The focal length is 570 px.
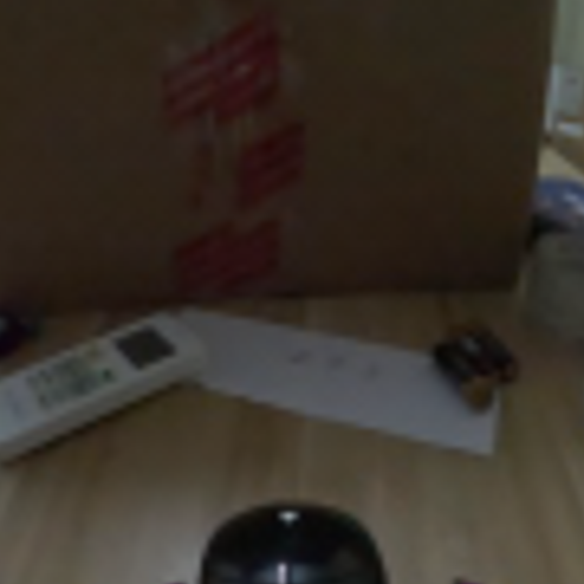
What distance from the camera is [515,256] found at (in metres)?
0.41

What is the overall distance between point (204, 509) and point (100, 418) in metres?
0.09

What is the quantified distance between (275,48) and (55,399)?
23.5 cm

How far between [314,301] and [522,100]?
7.99 inches

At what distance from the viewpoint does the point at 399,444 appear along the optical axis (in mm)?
276

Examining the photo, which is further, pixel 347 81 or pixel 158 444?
pixel 347 81

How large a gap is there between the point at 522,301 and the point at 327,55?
22.1cm

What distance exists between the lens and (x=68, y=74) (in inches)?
12.31

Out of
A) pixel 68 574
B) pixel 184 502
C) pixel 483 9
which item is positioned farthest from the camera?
pixel 483 9

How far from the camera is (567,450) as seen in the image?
10.48 inches

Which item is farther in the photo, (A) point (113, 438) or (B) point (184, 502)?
(A) point (113, 438)

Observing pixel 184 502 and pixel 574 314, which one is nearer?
pixel 184 502

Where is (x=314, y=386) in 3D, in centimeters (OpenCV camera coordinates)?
(1.3, 5.3, 31.9)

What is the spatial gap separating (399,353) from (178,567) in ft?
0.63

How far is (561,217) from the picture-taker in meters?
0.47

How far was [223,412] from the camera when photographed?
11.83 inches

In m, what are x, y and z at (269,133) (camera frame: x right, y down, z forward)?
(-0.014, -0.100, 0.344)

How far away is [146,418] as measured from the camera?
29.6 centimetres

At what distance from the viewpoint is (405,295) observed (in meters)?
0.41

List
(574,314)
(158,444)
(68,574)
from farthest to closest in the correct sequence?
(574,314)
(158,444)
(68,574)

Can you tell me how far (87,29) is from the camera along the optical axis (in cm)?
30.0

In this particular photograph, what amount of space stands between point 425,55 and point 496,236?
14.4 cm

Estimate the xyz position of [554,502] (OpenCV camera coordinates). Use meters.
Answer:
(0.126, 0.097, 0.236)
